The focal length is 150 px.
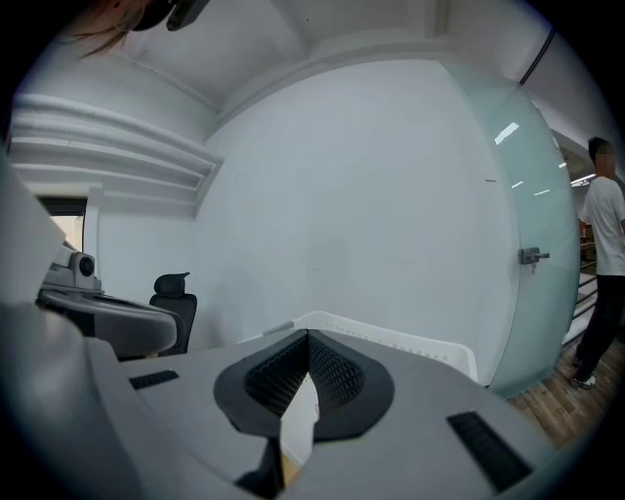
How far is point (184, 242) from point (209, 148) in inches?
40.81

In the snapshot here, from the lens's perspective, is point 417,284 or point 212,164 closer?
point 417,284

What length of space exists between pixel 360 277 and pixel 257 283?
69.9 centimetres

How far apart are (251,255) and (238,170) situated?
0.708m

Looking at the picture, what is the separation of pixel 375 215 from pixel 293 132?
2.602ft

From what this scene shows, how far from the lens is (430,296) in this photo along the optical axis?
620mm

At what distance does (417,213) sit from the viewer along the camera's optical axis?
2.065 ft

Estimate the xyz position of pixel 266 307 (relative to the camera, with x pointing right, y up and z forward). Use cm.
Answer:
(-30.4, -37.5, 99.9)

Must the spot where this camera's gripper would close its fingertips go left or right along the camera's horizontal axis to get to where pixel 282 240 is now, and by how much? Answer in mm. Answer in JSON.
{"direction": "left", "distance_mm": 158}

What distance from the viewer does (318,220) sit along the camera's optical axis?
0.823 meters

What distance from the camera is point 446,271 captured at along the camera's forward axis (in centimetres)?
58.5

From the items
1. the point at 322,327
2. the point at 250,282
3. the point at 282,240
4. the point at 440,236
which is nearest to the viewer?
the point at 322,327

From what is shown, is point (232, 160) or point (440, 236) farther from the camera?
point (232, 160)

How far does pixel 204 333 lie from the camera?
4.314ft

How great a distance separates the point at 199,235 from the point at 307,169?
1.210 meters

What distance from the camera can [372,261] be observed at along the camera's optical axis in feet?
2.385

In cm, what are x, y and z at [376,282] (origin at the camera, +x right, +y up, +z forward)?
(34.9, -14.7, 72.3)

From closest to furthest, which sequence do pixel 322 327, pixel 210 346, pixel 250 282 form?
1. pixel 322 327
2. pixel 250 282
3. pixel 210 346

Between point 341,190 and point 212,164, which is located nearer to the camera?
point 341,190

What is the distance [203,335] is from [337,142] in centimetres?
211.3

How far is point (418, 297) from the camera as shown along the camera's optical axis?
25.33 inches

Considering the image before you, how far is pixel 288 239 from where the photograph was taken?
901mm

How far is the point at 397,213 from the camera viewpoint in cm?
66.6

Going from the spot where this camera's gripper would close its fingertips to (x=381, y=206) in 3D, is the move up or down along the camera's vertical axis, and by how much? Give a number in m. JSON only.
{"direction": "up", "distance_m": 0.297}

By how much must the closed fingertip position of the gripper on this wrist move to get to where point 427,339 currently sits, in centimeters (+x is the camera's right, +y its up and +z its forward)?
(23.6, -11.2, 11.2)

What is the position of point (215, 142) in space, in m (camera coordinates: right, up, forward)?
(-0.983, 1.180, 1.182)

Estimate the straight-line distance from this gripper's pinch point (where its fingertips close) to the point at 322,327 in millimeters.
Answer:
322
